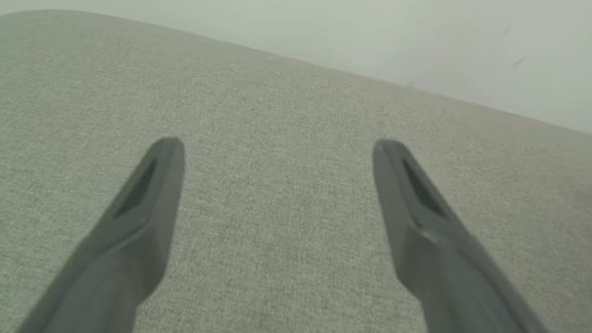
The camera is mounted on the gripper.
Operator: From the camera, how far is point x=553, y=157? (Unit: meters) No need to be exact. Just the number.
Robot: 0.40
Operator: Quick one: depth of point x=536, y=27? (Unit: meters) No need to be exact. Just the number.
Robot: 0.61
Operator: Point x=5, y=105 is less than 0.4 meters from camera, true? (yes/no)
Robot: Yes
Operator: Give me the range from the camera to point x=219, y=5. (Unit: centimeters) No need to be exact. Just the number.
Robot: 62
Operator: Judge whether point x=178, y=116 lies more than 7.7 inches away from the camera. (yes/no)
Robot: Yes
